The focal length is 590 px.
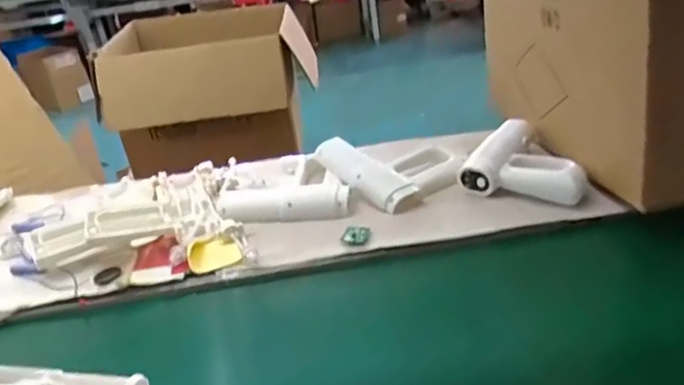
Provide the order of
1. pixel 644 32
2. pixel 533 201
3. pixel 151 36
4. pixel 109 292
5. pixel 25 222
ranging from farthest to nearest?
pixel 151 36 → pixel 25 222 → pixel 533 201 → pixel 109 292 → pixel 644 32

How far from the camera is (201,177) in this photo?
1029 millimetres

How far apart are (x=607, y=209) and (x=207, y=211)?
0.59 metres

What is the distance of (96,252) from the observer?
2.851 ft

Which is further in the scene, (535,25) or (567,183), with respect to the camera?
(535,25)

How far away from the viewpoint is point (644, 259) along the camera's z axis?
0.82m

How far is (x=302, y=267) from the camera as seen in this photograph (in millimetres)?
818

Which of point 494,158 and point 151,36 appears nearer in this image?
point 494,158

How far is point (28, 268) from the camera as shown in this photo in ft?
2.78

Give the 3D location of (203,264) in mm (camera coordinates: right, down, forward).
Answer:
(-193, 100, 828)

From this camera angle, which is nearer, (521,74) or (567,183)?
(567,183)

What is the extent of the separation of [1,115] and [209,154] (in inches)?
20.33

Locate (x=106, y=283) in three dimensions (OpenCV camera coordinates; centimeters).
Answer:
(-31.6, 12.3, 79.8)

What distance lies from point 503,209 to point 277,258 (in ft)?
1.08

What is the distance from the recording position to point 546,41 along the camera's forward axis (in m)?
0.91

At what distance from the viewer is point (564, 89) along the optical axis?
0.91 meters

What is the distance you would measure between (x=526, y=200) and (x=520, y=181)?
0.110ft

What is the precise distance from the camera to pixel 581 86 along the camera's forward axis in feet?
2.82

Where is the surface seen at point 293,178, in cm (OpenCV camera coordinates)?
(-8.5, -2.4, 102.9)

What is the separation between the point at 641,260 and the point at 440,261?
0.28m

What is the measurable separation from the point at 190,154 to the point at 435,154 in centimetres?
88.1

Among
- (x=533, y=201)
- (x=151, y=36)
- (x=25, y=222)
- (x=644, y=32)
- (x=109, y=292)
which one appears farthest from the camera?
(x=151, y=36)

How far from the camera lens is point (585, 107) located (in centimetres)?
86.4
